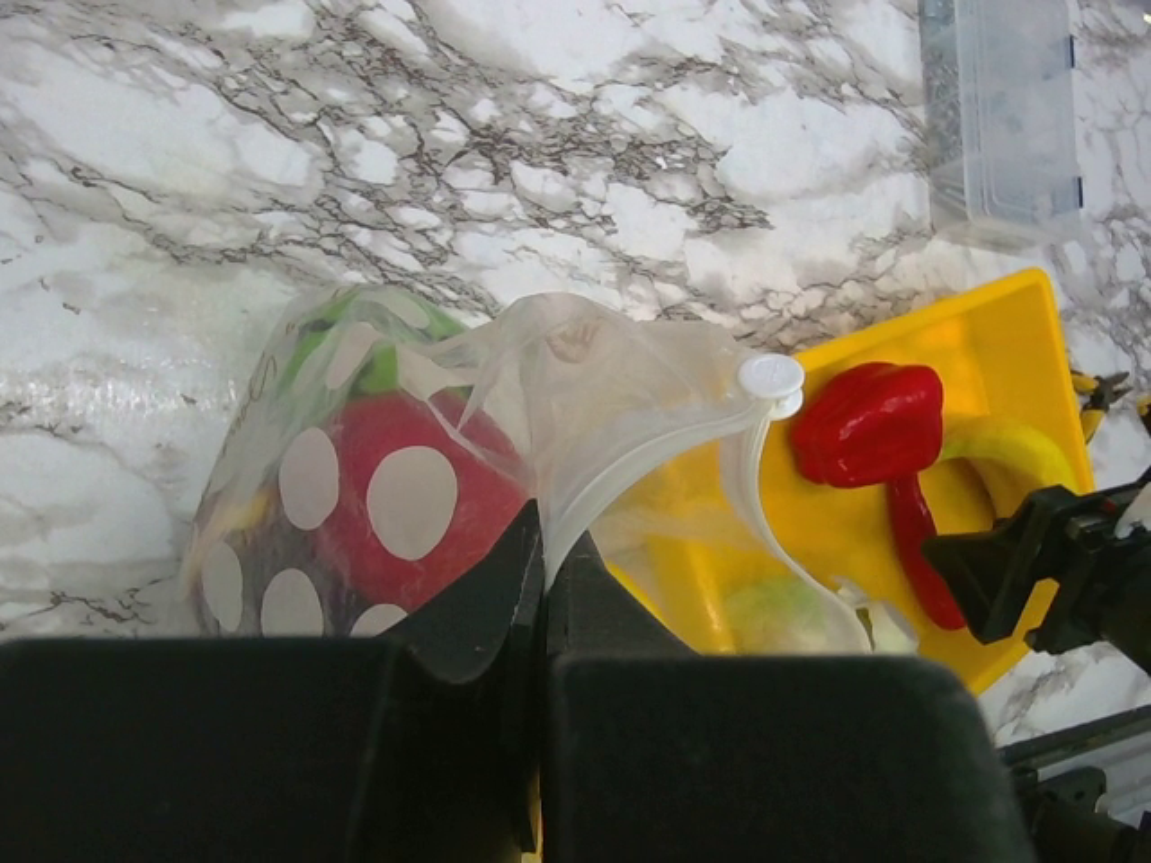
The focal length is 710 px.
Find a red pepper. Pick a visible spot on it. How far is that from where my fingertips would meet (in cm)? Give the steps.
Where the fingertips would meet: pixel (550, 529), depth ≈ 14.9 cm
Red pepper: pixel (869, 430), depth ≈ 41.5 cm
Forward = object depth - fingertip depth = 41.5 - 14.9 = 26.6 cm
Right of the fingertips ≈ 17.8 cm
Down from the fingertips ≈ -2.4 cm
Straight-line distance = √(forward² + right² + down²) = √(26.6² + 17.8² + (-2.4)²) = 32.1 cm
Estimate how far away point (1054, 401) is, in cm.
51.7
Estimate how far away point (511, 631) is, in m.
0.082
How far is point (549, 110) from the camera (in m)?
0.384
